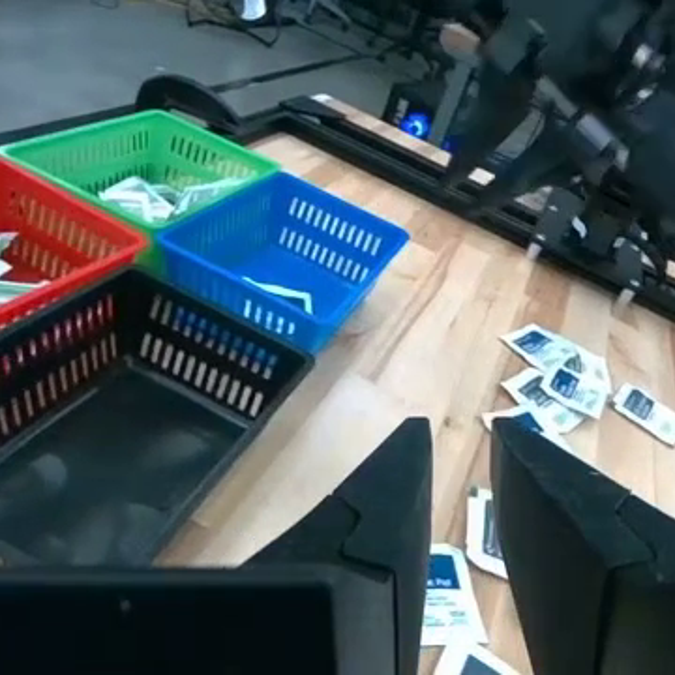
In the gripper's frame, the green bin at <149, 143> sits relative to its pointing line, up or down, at 4 centimetres up.
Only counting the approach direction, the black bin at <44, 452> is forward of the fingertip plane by 14 centimetres.
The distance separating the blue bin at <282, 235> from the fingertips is 39 centimetres.
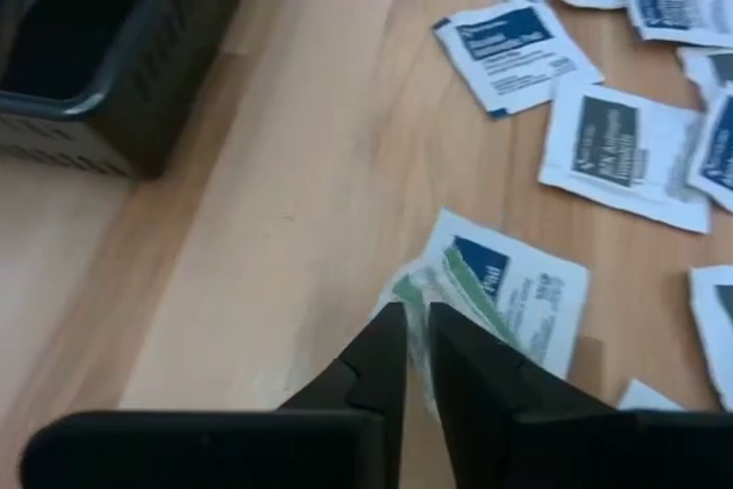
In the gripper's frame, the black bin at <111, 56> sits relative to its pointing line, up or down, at 6 centimetres up.
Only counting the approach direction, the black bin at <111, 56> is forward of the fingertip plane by 1 centimetre.
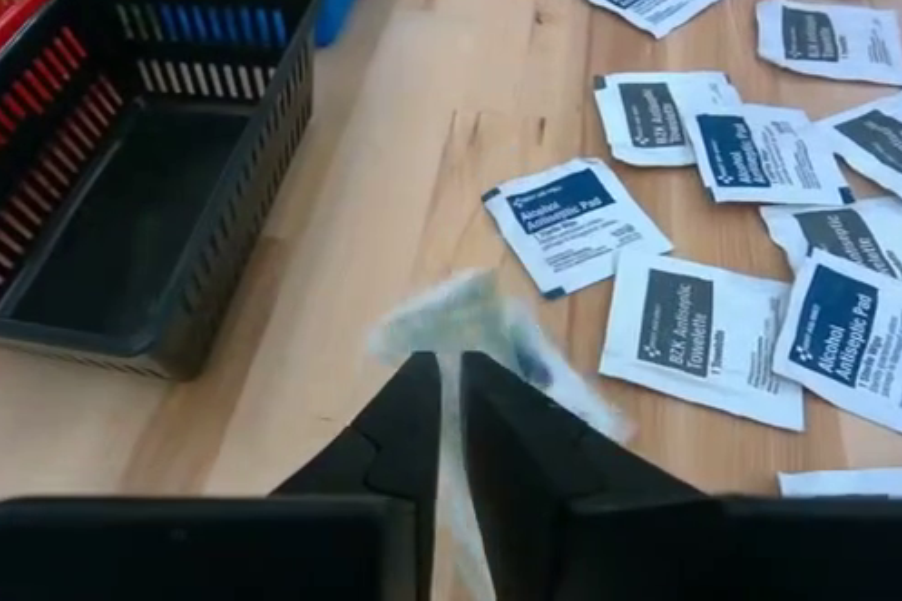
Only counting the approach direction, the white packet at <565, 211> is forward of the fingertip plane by 11 centimetres.
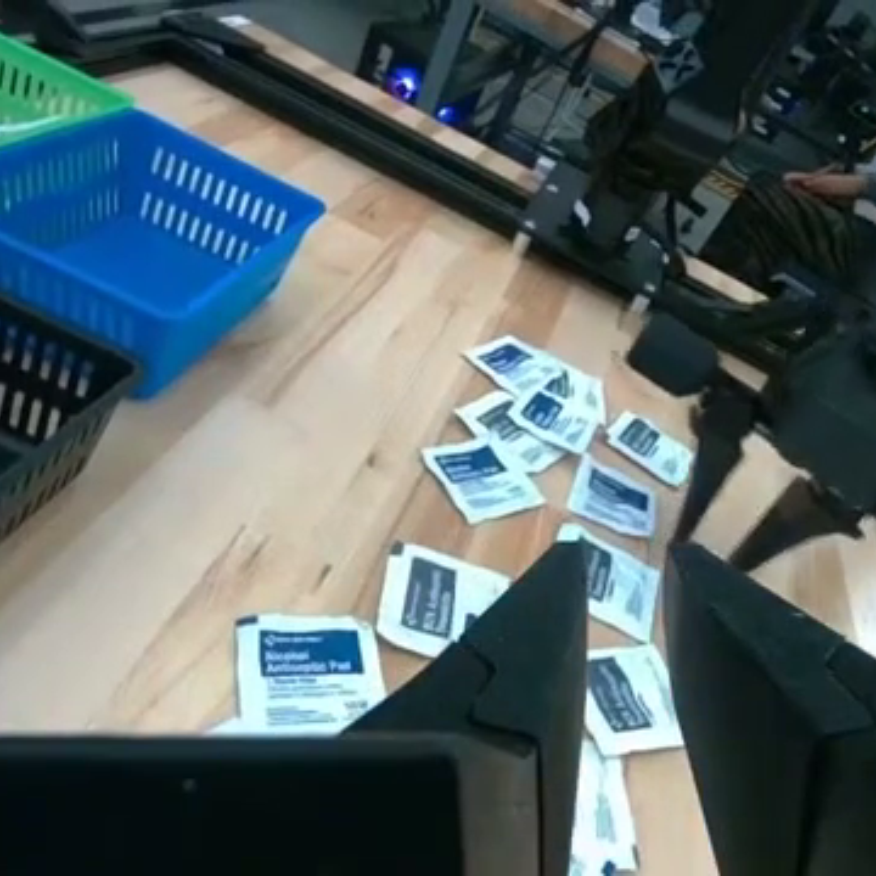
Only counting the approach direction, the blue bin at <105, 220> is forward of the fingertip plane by 33 centimetres.
